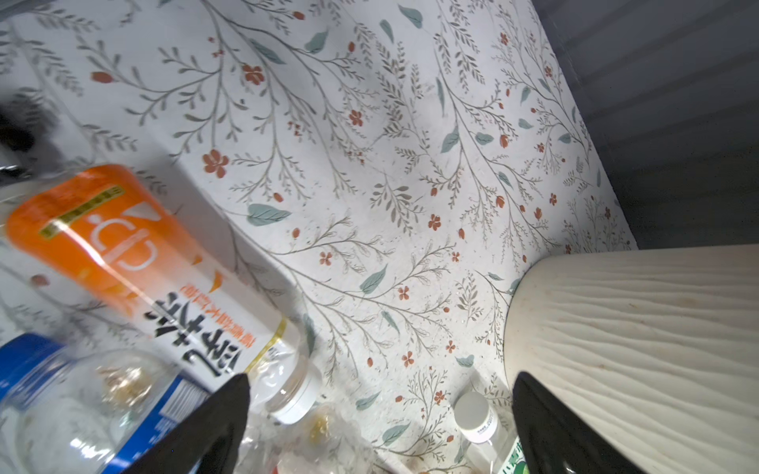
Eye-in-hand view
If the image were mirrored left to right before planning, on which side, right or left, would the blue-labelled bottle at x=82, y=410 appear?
right
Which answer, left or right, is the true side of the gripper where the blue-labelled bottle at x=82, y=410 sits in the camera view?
left
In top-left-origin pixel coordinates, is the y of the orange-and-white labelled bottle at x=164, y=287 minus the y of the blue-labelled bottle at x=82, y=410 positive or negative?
negative
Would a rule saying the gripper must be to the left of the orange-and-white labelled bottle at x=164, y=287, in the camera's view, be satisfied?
no
